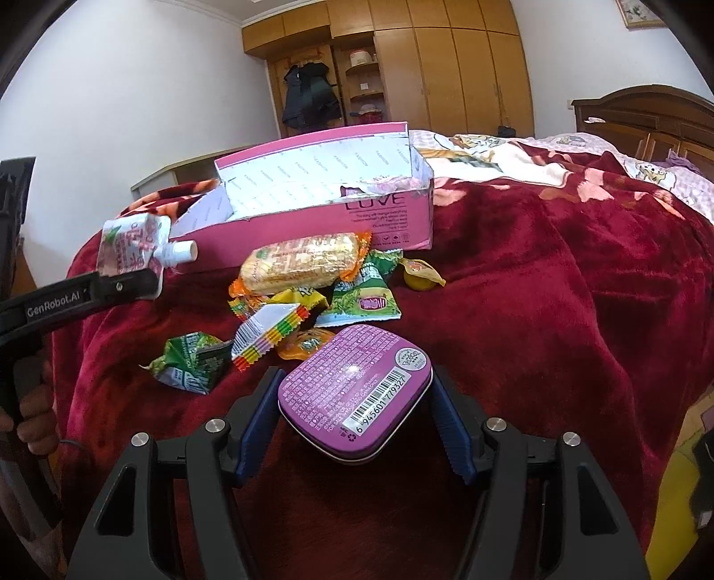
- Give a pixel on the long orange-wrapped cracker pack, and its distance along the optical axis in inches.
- x=304, y=268, 7.1 in
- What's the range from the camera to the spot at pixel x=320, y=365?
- The spot at pixel x=320, y=365 sits about 4.2 in away.
